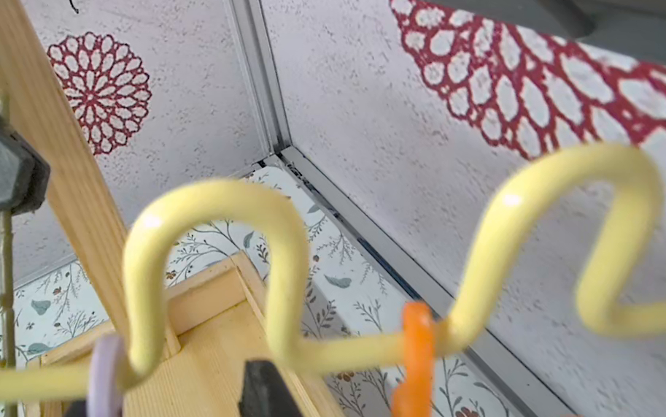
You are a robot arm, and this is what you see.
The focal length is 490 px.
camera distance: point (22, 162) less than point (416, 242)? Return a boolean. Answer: true
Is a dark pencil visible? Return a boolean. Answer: false
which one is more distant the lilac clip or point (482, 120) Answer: point (482, 120)
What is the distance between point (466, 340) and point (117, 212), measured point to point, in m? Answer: 0.343
